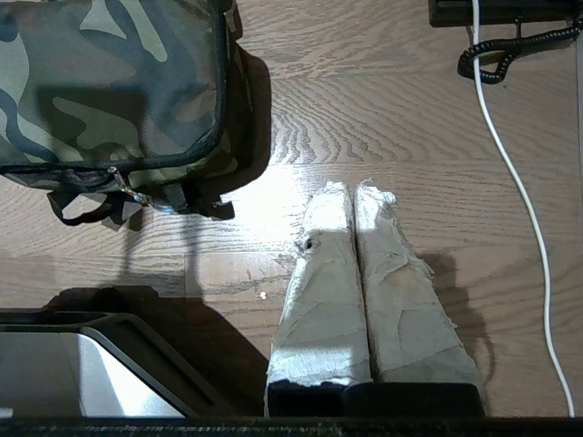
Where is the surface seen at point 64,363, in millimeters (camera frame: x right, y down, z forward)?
(-202, 129, 360)

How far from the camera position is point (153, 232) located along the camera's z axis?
0.627 m

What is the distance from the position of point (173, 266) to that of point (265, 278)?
14.6 cm

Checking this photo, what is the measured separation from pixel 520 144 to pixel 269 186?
0.388 meters

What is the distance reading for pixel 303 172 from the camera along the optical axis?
0.605 meters

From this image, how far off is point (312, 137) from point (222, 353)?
36.0 cm

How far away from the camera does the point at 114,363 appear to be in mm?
354

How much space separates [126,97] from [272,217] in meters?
0.257

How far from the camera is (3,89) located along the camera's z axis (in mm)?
469

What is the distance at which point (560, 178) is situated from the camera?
56.6cm

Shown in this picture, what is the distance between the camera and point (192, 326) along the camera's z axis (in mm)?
615

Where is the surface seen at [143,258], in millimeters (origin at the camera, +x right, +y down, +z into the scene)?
(-229, 63, 628)

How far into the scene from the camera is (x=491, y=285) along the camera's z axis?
574 millimetres

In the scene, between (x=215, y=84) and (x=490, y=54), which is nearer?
(x=215, y=84)

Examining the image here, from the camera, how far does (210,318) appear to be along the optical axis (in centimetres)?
61.2

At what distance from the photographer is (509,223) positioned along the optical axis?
1.878 ft

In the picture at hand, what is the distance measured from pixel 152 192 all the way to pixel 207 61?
0.580 ft

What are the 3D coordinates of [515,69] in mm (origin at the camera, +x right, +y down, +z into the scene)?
(344, -229, 577)

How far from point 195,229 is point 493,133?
1.577 feet

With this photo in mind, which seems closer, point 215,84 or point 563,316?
point 215,84

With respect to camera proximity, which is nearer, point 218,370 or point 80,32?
point 80,32
